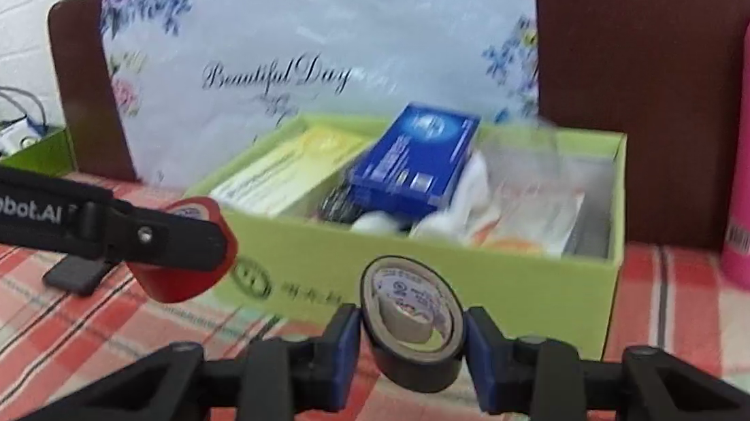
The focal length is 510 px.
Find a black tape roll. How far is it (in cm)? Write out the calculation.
Pixel: (406, 300)
Endpoints: (366, 330), (463, 316)
Apparent size = sqrt((463 - 366)^2 + (330 - 316)^2) = 98 px
Actual size: about 2.6 cm
Depth = focal length * actual size / apparent size = 510 * 2.6 / 98 = 13.5 cm
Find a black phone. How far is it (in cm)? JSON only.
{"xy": [77, 276], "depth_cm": 38.2}
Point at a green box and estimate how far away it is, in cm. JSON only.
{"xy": [297, 267], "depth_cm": 30.7}
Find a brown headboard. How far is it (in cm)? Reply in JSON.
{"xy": [640, 21], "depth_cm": 32.3}
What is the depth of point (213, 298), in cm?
36.3
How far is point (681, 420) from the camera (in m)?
0.061
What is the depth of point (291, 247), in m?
0.298
